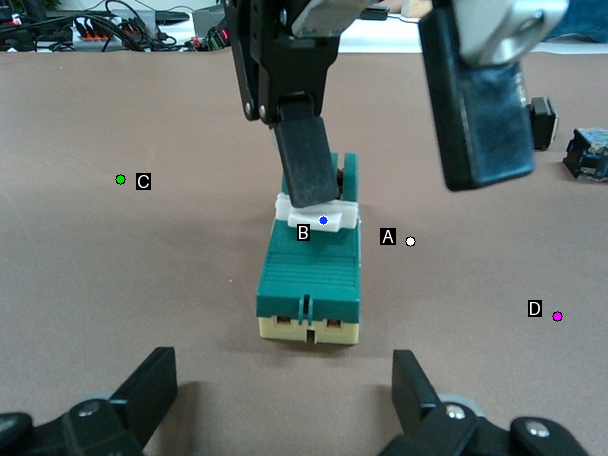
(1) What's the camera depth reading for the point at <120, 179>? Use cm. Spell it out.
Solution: Twenty-nine centimetres
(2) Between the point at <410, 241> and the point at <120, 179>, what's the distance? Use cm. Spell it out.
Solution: Twenty-three centimetres
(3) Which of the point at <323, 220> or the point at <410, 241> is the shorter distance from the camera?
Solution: The point at <323, 220>
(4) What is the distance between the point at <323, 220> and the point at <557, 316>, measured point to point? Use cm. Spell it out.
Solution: Twelve centimetres
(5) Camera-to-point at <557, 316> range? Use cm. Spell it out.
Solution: Eighteen centimetres
